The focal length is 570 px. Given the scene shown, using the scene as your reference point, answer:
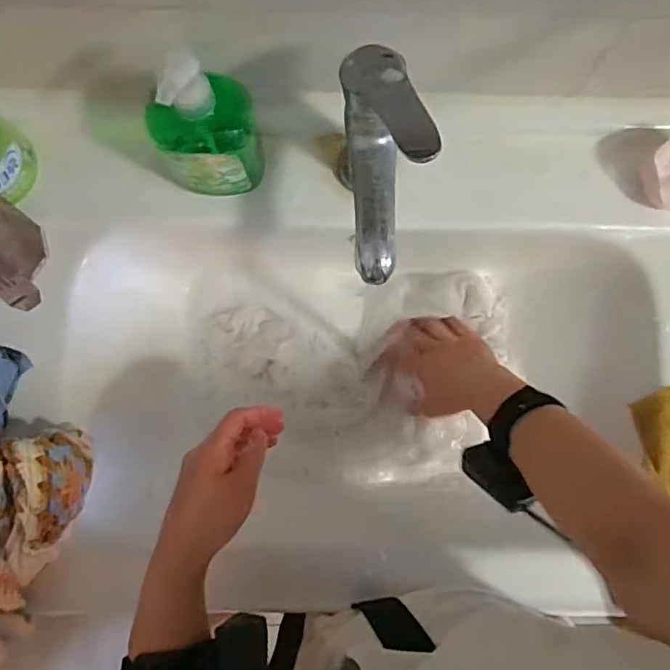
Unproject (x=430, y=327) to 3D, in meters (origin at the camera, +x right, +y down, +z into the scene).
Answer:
(0.107, -0.007, 0.638)

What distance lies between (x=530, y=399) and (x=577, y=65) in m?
0.29

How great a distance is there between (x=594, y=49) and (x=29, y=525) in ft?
1.95

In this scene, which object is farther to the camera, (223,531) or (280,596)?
(280,596)

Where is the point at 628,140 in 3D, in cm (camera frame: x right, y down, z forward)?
(28.1, -18.6, 55.0)

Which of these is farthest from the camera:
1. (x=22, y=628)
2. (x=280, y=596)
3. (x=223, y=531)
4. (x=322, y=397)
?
(x=322, y=397)

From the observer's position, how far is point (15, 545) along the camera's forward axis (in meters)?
0.44

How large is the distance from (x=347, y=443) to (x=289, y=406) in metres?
0.07

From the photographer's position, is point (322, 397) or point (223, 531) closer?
point (223, 531)

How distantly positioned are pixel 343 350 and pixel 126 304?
235 mm

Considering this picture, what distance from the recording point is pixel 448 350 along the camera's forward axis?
58.1 cm

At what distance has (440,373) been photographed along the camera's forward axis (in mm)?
586

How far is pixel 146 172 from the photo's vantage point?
58.0 cm

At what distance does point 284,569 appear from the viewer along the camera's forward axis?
1.833 ft

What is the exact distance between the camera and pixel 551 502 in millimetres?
420

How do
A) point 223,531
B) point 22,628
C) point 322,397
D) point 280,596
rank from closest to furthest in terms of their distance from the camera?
point 223,531 → point 22,628 → point 280,596 → point 322,397

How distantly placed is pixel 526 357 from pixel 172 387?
0.39 metres

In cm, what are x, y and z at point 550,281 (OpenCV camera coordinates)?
(22.5, -5.5, 59.4)

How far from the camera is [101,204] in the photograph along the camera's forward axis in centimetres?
55.8

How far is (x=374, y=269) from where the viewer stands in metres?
0.42

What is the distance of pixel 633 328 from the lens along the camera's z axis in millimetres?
551

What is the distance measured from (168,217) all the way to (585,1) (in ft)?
1.39

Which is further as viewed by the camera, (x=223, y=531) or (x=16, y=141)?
(x=16, y=141)
